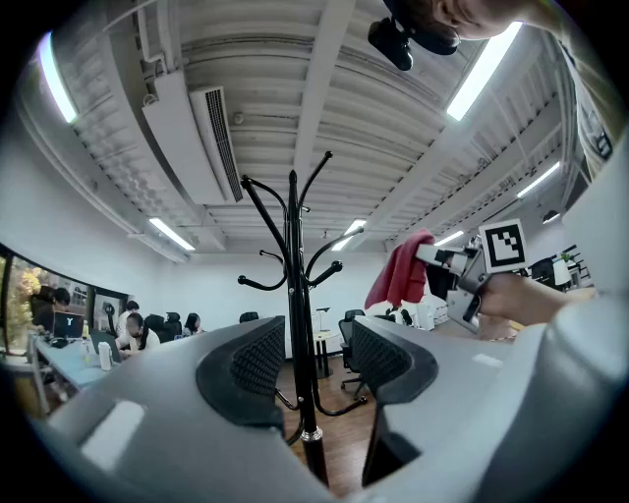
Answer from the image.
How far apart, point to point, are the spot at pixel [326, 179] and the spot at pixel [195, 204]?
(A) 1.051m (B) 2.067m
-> (B) 2.067m
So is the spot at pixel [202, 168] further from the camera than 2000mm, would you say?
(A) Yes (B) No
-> (B) No
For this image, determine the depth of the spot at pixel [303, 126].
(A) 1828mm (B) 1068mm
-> (B) 1068mm
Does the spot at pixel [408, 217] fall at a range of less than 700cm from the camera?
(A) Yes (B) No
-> (A) Yes
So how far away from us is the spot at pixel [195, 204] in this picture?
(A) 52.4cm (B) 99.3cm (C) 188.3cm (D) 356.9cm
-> (C) 188.3cm
